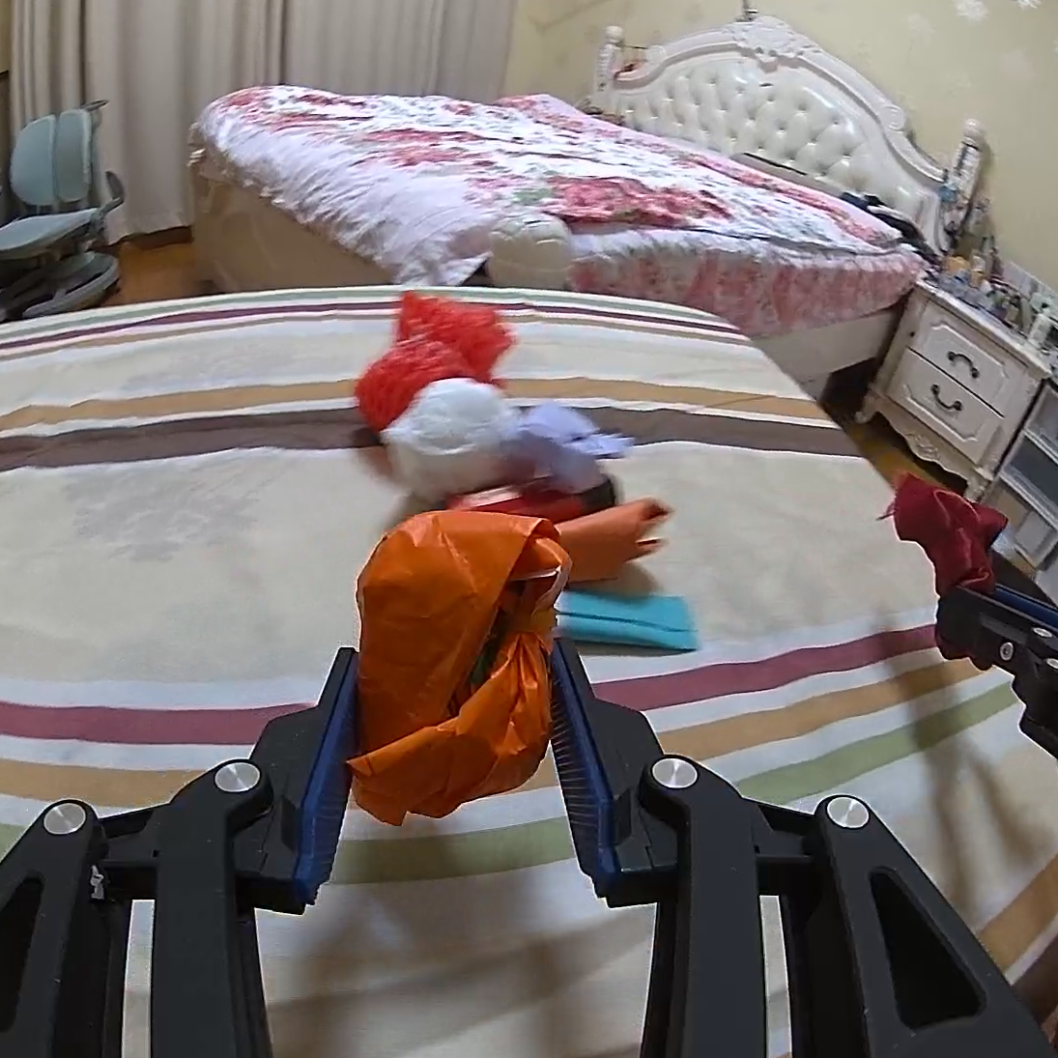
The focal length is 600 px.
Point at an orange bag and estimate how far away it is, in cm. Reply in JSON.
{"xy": [458, 593], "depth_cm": 9.8}
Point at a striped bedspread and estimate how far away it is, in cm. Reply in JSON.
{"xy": [40, 562], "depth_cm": 18.5}
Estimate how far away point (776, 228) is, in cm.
90.6
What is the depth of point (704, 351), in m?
0.369
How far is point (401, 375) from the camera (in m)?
0.227
